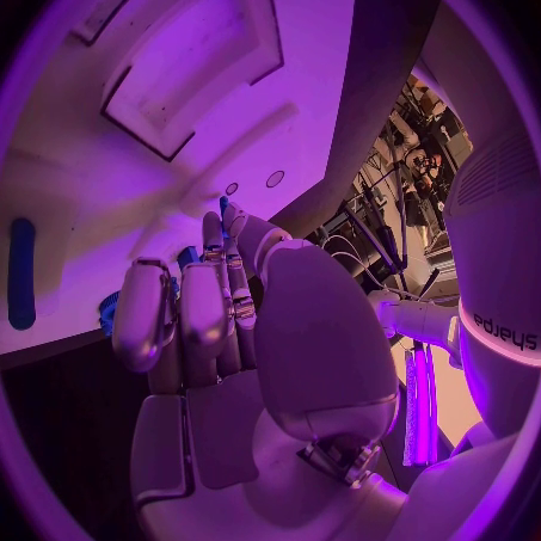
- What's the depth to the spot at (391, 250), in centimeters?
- 60.8 cm
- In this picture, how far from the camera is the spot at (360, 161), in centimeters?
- 27.3 cm
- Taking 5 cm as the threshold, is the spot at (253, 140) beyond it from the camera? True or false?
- true
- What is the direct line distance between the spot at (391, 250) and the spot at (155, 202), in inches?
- 32.1 in
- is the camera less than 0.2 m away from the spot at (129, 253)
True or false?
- true
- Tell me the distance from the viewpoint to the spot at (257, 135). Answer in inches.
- 3.9 in
